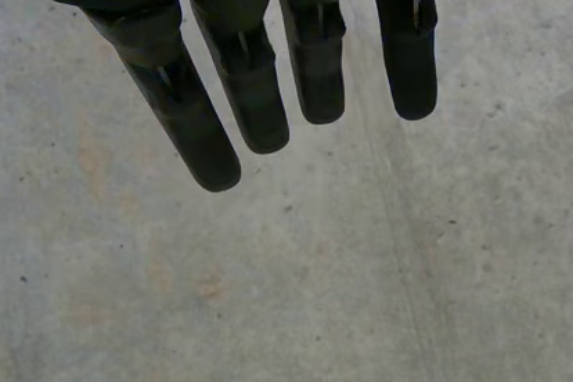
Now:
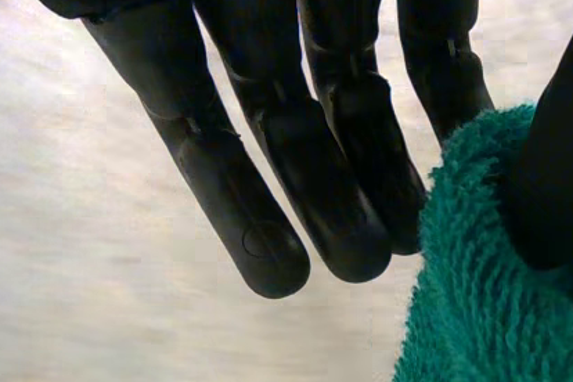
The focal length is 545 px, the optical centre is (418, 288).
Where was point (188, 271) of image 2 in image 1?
[334, 226]
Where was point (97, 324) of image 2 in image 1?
[263, 255]
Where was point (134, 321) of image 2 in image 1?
[289, 258]
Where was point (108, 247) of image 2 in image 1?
[280, 197]
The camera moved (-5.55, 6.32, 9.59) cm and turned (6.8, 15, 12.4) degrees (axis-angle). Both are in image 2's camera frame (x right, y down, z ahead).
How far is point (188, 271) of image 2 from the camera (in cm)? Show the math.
In image 1: (334, 226)
Lens distortion: small
Corrected for the turn = (334, 226) rotated by (-6.8, -15, -12.4) degrees = (174, 326)
Shift in y = 326 - 271 = 55 px
Pixels from centre = 326 - 288 = 38 px
Depth = (focal length * move down - pixels from centre * move ahead) / shift = (545 * 6.32 - 38 * 9.59) / 55 = (3444.4 - 364.42) / 55 = 3079.98 / 55 = 56.0 cm
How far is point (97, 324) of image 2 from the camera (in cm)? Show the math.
In image 1: (263, 255)
Lens distortion: small
Corrected for the turn = (263, 255) rotated by (-6.8, -15, -12.4) degrees = (96, 375)
Shift in y = 375 - 324 = 51 px
Pixels from centre = 375 - 288 = 87 px
Depth = (focal length * move down - pixels from centre * move ahead) / shift = (545 * 6.32 - 87 * 9.59) / 51 = (3444.4 - 834.33) / 51 = 2610.07 / 51 = 51.2 cm
